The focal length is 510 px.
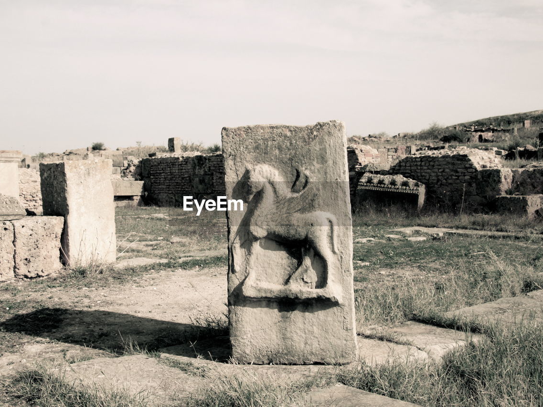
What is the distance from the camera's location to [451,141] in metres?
26.6

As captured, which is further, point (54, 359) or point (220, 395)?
point (54, 359)

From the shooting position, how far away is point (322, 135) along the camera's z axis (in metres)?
3.11

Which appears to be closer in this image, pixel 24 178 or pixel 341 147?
pixel 341 147

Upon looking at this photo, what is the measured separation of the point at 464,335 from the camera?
140 inches

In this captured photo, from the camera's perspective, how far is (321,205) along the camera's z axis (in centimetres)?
316

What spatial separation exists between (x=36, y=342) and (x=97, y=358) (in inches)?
37.4

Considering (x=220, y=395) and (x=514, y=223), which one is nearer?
(x=220, y=395)

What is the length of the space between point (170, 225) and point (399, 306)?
8.55 m

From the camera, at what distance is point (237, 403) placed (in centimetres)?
244

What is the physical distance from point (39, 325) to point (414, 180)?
10875 mm

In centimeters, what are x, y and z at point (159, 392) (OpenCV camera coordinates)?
(-58, 98, 266)

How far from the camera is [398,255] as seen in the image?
7876 mm

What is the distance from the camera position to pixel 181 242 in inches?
374

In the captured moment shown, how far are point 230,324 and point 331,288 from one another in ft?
2.19

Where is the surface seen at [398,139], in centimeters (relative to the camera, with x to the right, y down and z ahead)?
(773, -394, 3154)

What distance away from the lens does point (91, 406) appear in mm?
2477

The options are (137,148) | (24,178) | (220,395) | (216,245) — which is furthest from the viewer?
(137,148)

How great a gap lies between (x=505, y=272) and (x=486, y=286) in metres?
0.59

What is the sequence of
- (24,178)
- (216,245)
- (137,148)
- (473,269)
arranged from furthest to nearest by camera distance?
1. (137,148)
2. (24,178)
3. (216,245)
4. (473,269)

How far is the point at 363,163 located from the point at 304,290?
13.3m

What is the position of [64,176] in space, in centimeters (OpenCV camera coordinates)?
(-274, -35, 673)

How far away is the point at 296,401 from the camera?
2.41 metres
